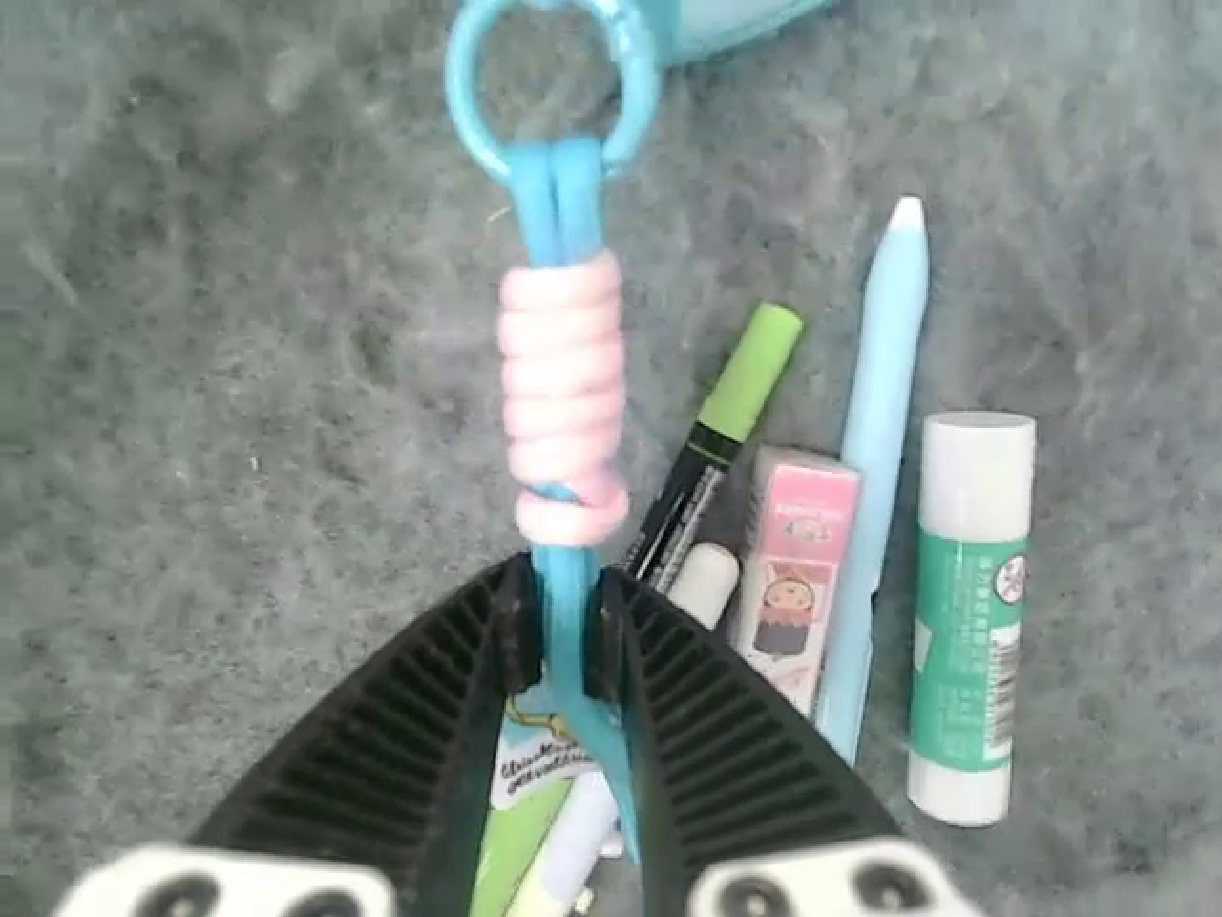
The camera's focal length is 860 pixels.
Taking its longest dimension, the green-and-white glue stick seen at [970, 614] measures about 8.2cm.
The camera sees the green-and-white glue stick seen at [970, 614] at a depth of 16.5cm.
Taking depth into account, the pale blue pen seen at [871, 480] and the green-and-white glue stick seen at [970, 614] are 3.2cm apart.
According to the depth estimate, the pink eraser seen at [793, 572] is 16.0cm from the camera.
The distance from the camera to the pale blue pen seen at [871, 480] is 16.4cm.
